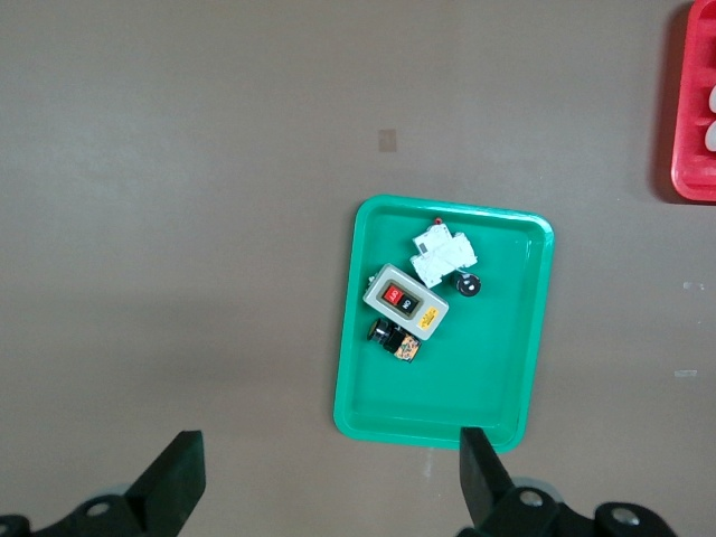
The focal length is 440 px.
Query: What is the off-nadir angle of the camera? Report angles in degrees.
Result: 5
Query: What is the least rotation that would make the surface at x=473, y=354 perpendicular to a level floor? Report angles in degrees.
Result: 89
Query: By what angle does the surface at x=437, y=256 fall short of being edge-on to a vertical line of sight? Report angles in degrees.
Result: 86
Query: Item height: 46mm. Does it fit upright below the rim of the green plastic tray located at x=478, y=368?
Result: No
